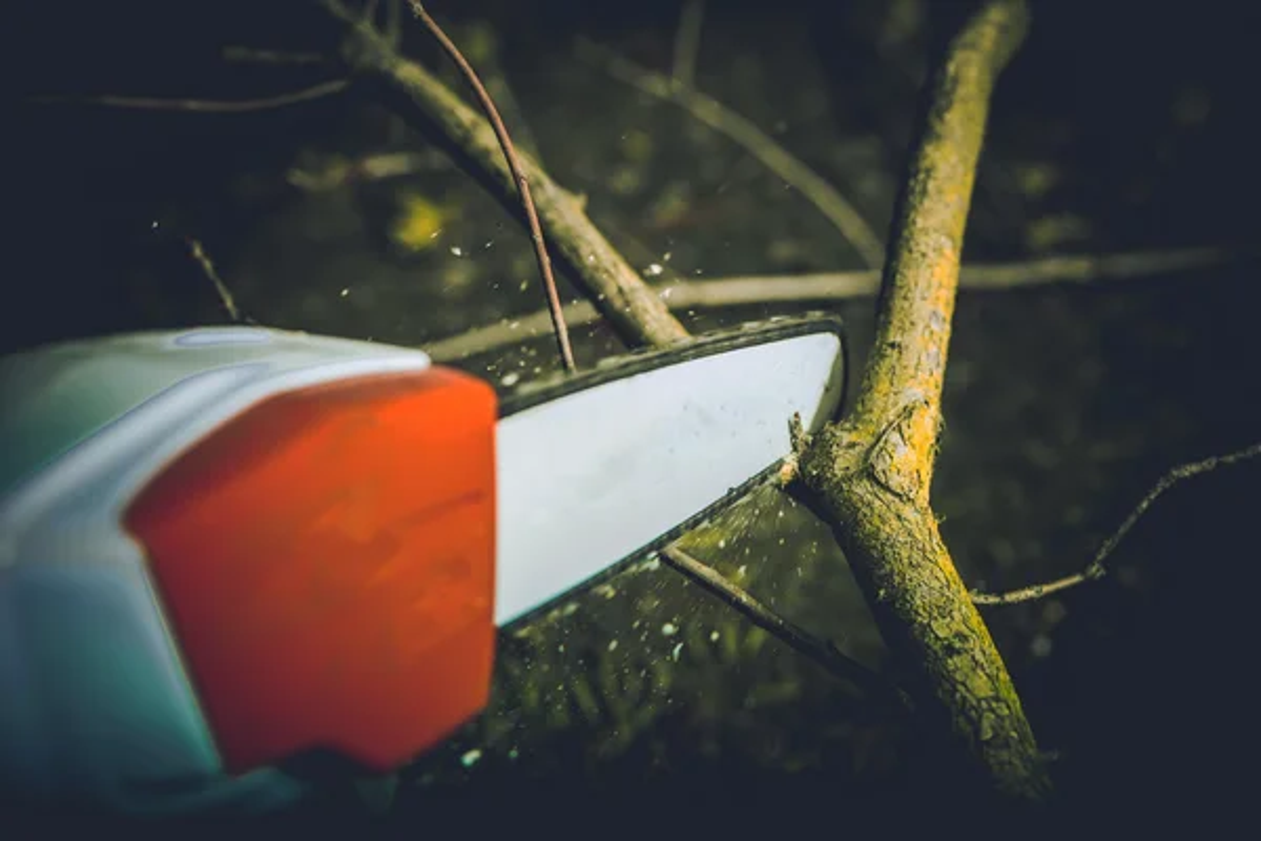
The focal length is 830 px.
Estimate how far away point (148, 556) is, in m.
0.212
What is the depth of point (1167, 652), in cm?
71.2
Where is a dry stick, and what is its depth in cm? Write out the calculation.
Location: (841, 293)
Edge pixels: (425, 350), (1238, 255)
Apparent span = sqrt((1238 - 425)^2 + (350 - 255)^2) = 819 px
Physical span: about 65.3 cm
Distance from the camera = focal length * physical span / apparent span = 830 * 65.3 / 819 = 66.2 cm
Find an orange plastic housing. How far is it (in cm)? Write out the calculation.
Location: (335, 566)
Edge pixels: (276, 760), (389, 377)
Apparent span = sqrt((389 - 276)^2 + (760 - 377)^2) = 399 px
Physical span: about 11.0 cm
Distance from the camera = focal length * physical span / apparent span = 830 * 11.0 / 399 = 22.9 cm
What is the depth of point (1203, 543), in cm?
75.0
